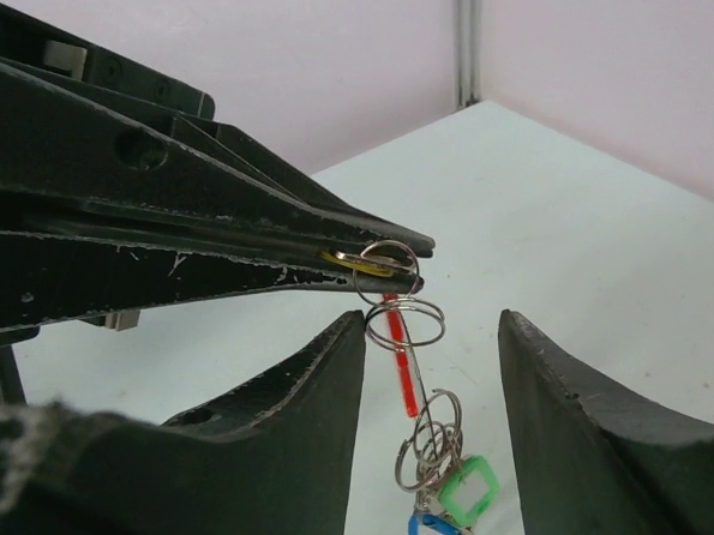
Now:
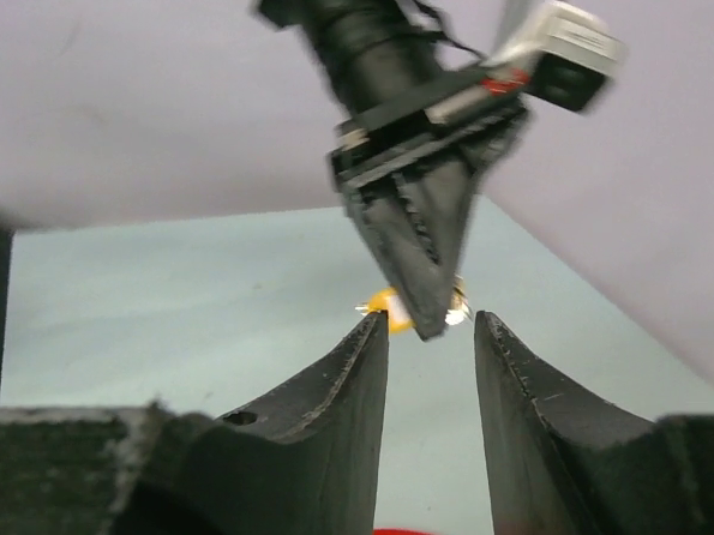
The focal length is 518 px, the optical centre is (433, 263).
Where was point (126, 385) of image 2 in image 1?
hidden
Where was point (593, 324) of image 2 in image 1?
[657, 214]
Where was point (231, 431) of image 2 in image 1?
on the gripper
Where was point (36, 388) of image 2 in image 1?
hidden
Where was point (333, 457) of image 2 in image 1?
on the gripper
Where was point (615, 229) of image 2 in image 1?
[654, 98]
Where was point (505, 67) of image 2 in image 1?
out of view
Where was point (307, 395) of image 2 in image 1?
on the gripper
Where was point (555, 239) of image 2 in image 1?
[583, 127]
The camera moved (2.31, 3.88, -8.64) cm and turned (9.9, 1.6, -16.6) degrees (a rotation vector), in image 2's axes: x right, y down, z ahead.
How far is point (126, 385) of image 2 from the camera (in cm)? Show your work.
Same point in image 1: hidden, so can't triangulate
Estimated depth ≈ 46.5 cm
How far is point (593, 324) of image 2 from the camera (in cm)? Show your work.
Same point in image 1: (657, 214)
Lens distortion: small
With the camera's turn undone = (657, 214) rotated by (-9.9, -1.6, 16.6) degrees = (634, 366)
Parallax in y = 366 − 324 = 42 px
Pixels from centre = 366 − 263 = 103 px
Depth = (focal length × move down − pixels from centre × move ahead) / parallax = (518 × 3.88 − 103 × (-8.64)) / 42 = (2009.84 − (-889.92)) / 42 = 2899.76 / 42 = 69.0 cm
